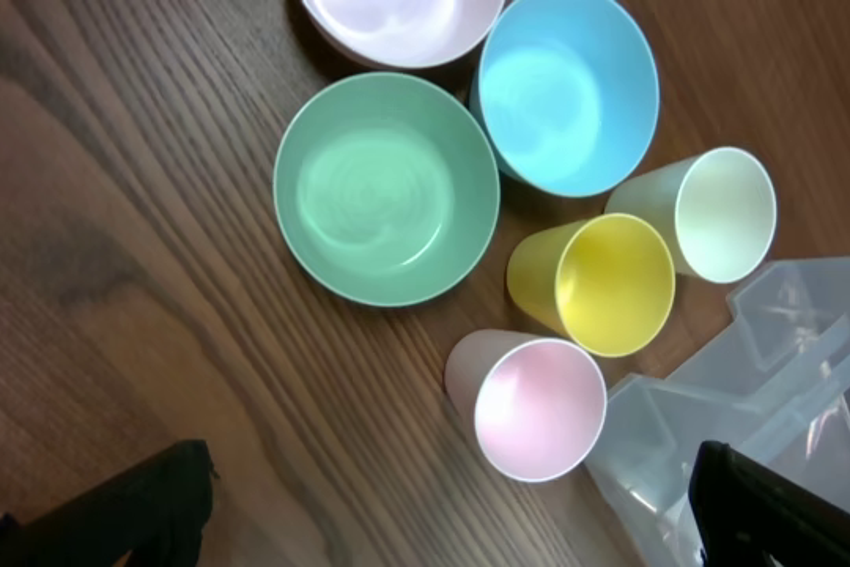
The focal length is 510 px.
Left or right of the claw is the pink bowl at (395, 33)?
left

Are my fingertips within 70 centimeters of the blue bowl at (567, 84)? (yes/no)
Yes.

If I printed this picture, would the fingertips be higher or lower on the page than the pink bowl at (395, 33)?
Lower.

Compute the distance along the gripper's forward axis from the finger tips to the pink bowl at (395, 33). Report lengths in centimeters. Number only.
26.5

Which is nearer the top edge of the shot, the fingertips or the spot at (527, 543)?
The fingertips.

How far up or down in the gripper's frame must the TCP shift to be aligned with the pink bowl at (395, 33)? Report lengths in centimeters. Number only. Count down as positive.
-7.3

